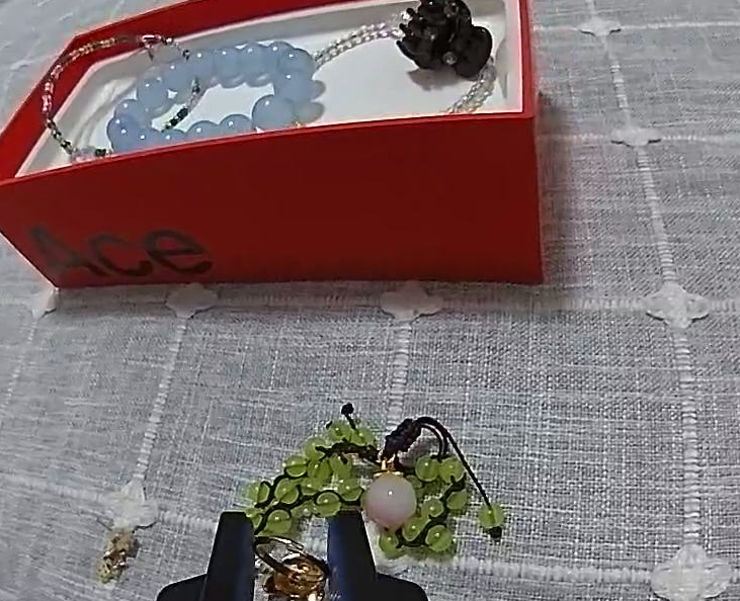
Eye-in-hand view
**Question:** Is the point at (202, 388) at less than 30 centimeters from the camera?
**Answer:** yes

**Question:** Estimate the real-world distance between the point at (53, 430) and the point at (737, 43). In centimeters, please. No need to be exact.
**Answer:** ~29 centimeters

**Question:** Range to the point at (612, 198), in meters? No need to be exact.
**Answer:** ~0.18 meters

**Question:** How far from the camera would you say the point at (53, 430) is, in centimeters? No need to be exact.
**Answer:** ~18 centimeters

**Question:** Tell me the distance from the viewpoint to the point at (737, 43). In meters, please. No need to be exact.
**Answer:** ~0.21 meters

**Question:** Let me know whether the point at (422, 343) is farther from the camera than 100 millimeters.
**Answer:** yes

